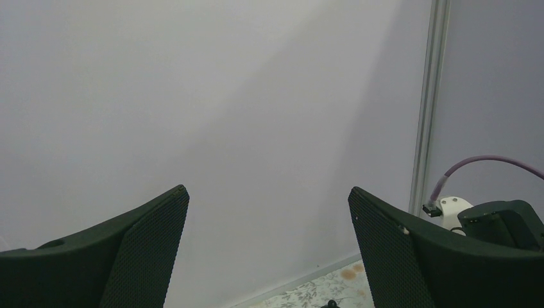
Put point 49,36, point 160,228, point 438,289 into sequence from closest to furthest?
point 438,289 < point 160,228 < point 49,36

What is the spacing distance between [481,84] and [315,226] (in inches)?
21.24

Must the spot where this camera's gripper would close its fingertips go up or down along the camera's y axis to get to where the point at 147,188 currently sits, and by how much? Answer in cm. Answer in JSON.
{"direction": "down", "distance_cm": 4.1}

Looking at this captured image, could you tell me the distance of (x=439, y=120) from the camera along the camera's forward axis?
0.772 metres

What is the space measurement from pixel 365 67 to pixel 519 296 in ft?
2.236

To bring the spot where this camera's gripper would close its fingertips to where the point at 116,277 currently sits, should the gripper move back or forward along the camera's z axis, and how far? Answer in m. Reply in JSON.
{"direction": "back", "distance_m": 0.070}

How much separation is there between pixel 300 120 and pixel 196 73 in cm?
24.7

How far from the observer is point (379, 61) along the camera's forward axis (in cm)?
68.0

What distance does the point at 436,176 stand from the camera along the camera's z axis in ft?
2.663

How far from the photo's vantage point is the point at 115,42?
0.437 meters

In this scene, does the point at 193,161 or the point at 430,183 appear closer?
the point at 193,161

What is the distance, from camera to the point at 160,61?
0.473 meters

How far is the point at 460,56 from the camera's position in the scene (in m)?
0.694

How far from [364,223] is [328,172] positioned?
0.585 meters

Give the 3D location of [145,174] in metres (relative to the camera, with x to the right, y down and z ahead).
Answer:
(-0.238, 0.032, 0.513)

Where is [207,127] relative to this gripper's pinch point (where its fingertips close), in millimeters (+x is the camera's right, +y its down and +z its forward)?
(-127, -76, 391)

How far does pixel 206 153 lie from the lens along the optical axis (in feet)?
1.814

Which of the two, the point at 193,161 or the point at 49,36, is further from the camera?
the point at 193,161

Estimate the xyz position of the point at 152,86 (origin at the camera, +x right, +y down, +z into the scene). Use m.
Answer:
(-0.211, -0.122, 0.478)

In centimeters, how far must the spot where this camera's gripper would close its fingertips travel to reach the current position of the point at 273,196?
50.7

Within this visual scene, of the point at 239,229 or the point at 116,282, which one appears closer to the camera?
the point at 116,282

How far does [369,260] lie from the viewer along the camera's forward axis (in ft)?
0.392

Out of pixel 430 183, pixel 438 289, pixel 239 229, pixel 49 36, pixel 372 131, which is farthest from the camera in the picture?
pixel 430 183

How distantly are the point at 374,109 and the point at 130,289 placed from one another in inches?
28.24

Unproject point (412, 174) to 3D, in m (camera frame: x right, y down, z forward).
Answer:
(0.433, 0.056, 0.855)

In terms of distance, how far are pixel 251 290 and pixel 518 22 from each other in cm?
86.1

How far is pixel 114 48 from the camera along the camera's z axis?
43.9cm
